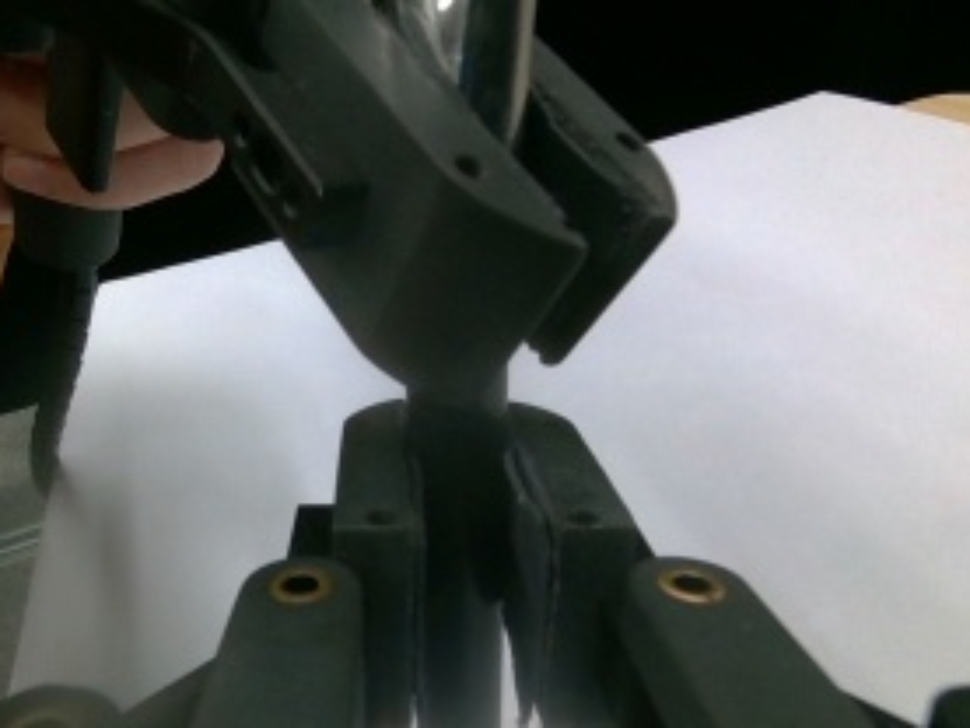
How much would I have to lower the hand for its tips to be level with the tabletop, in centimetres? about 10.3 cm
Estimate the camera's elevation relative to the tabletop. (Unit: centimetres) about 17.6 cm
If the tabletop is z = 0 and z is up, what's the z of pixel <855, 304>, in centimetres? about 0.0 cm
